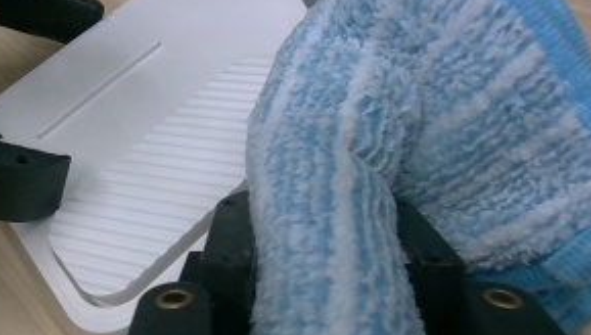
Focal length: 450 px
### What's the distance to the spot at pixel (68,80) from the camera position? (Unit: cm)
Approx. 16.7 centimeters

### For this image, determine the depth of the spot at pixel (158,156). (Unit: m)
Approx. 0.139 meters

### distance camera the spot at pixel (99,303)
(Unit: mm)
Approx. 110 millimeters

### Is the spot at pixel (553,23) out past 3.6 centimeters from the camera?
Yes

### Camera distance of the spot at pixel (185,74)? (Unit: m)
Approx. 0.157 meters

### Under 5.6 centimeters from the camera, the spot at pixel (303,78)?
No

